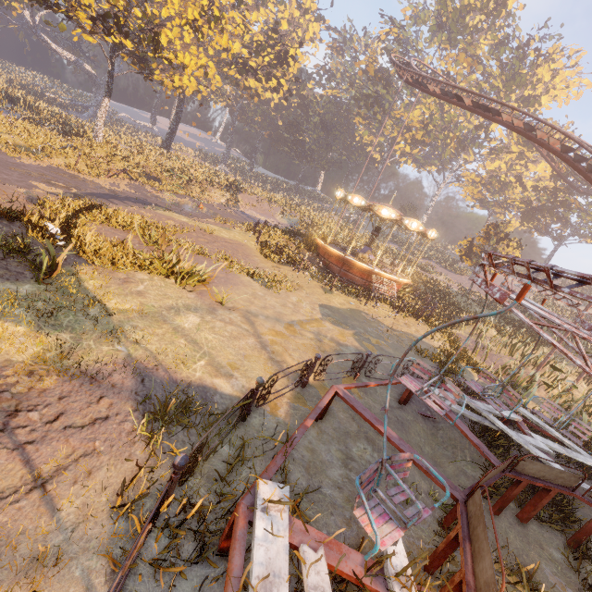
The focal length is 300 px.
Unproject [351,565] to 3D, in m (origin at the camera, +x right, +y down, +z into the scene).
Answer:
(0.57, 2.77, 3.04)

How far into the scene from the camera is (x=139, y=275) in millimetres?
8570

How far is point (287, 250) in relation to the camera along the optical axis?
19.7 meters

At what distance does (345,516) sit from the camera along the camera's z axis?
4.34 m

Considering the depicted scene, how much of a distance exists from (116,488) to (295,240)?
20.9 metres

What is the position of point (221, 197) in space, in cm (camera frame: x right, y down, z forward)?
(-814, -1077, 3238)

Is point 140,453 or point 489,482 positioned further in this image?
point 489,482

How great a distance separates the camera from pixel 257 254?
16.2 m

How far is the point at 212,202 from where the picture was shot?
99.4 ft

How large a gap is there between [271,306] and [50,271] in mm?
6168

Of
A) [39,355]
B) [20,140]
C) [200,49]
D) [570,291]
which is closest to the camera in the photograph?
[570,291]

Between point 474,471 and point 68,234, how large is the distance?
43.1 ft

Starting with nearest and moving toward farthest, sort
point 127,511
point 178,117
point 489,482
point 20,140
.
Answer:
point 127,511 → point 489,482 → point 20,140 → point 178,117

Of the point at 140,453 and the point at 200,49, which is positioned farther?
the point at 200,49

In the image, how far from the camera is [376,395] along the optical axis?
26.7ft

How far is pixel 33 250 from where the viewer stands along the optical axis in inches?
296

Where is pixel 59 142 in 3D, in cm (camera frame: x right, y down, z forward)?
(-1672, -1083, 2094)

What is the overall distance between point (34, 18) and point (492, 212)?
277 ft

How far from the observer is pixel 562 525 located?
6711mm

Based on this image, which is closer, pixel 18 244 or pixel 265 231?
pixel 18 244

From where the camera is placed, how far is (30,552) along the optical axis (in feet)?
8.86

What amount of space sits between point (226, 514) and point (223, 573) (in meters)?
0.63

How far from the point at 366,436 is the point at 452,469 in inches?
103
